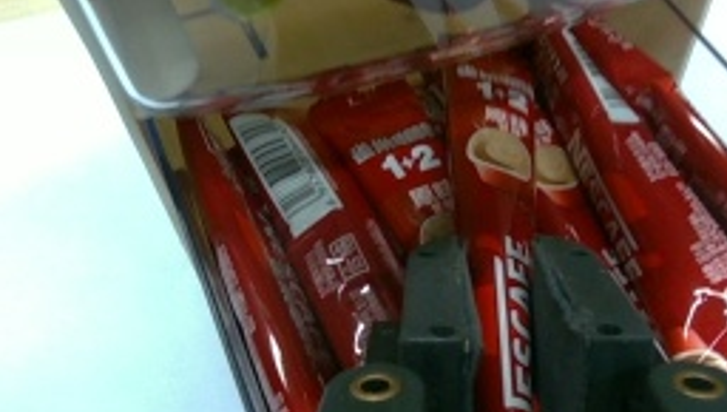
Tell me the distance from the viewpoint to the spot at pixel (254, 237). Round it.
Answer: It's roughly 12 cm from the lens.
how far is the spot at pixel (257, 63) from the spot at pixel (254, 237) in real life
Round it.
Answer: Approximately 4 cm.
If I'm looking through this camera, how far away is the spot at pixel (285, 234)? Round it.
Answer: 13 cm or so.
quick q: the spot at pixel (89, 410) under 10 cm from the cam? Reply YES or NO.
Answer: NO.
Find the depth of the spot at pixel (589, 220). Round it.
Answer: 13 cm.
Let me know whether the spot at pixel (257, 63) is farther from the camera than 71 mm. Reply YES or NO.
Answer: YES.
